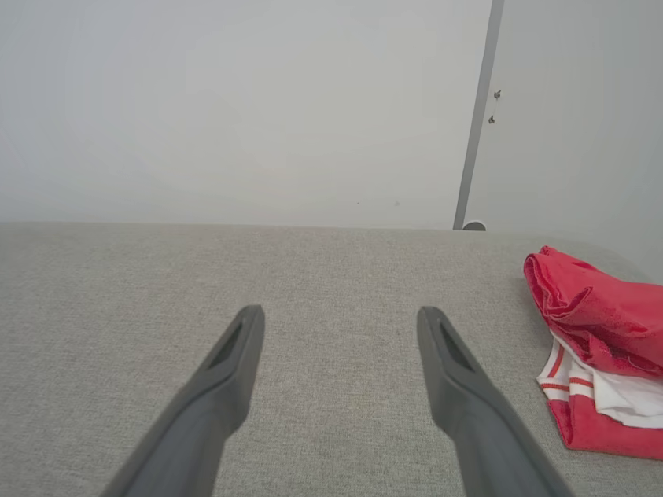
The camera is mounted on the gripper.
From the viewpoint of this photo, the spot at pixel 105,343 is 28 cm away.
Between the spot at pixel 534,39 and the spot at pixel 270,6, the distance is 36 cm.
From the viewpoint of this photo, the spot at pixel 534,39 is 53 cm away.
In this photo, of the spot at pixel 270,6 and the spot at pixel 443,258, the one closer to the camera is the spot at pixel 443,258.
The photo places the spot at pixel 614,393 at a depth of 22 cm.
